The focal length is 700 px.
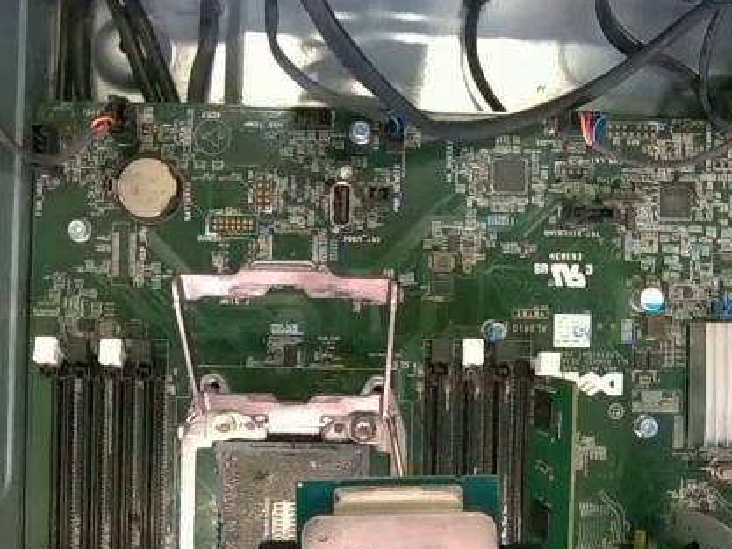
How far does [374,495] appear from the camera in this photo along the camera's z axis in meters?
0.15

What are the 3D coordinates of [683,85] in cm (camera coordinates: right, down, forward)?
(11.7, -6.9, 25.7)

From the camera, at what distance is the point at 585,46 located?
0.849 feet

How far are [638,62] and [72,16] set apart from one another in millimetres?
198

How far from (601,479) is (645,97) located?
0.14 m

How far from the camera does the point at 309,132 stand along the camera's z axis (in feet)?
0.79

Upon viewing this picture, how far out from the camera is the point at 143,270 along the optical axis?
0.24 metres

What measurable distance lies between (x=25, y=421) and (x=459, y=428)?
0.15m

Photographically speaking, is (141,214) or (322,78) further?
(322,78)

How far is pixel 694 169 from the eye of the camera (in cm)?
24.4

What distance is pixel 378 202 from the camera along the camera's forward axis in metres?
0.24

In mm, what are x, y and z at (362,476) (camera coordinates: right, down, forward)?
(-1, 67, 230)

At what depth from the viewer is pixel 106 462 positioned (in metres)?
0.23

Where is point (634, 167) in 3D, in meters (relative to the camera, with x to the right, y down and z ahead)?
(0.093, -0.037, 0.243)

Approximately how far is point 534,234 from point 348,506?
0.414 feet

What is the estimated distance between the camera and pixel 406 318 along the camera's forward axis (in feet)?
0.78

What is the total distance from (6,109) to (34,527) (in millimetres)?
138

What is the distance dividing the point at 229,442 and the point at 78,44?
153 mm

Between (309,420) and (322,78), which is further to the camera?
(322,78)

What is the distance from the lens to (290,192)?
23.9 cm
